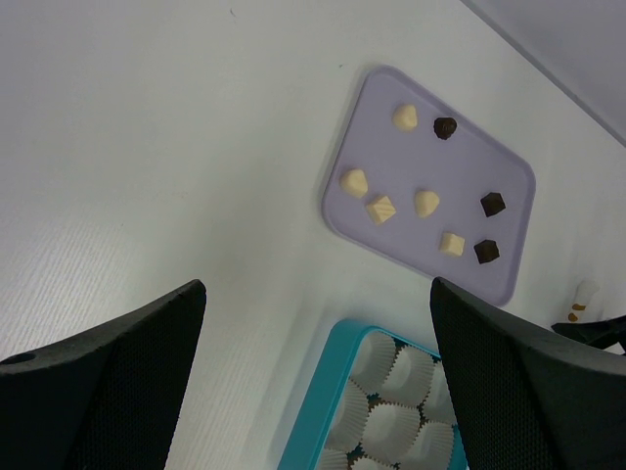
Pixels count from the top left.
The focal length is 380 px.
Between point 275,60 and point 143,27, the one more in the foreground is point 143,27.
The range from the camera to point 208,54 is 38 cm.
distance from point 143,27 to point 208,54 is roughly 6 cm
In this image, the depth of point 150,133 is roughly 35 cm.
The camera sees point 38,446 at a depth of 6 cm.
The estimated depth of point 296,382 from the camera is 39 cm.
